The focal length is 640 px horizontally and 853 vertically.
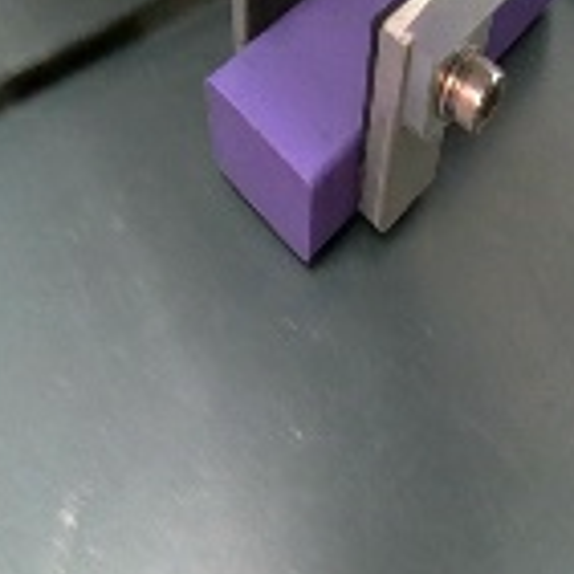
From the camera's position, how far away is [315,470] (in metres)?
0.121

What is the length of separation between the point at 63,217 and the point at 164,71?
0.142ft

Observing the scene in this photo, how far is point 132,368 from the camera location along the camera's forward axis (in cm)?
13.2

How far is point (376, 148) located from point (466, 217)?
29 mm

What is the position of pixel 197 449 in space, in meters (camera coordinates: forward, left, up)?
(0.124, 0.017, -0.023)

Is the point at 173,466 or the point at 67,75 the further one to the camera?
the point at 67,75

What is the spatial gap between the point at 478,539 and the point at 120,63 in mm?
129

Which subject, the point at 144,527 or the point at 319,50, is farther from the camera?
the point at 319,50

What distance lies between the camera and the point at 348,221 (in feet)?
0.480

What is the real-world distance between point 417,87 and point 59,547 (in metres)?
0.091

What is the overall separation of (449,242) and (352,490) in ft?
0.163

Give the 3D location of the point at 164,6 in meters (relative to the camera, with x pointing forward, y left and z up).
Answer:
(0.179, 0.035, 0.060)

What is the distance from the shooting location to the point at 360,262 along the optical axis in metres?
0.142

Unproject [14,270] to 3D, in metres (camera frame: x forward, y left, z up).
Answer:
(0.145, 0.062, 0.003)

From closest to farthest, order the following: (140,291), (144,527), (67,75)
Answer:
(144,527)
(140,291)
(67,75)

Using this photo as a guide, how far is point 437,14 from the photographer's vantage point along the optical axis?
0.361 feet

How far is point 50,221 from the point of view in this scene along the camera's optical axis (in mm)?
151

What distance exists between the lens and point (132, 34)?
18.0 cm

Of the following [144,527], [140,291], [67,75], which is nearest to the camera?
[144,527]

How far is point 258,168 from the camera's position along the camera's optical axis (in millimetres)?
143

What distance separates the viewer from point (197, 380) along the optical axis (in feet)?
0.429

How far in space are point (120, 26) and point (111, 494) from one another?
10.1 centimetres

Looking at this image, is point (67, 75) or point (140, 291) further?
point (67, 75)
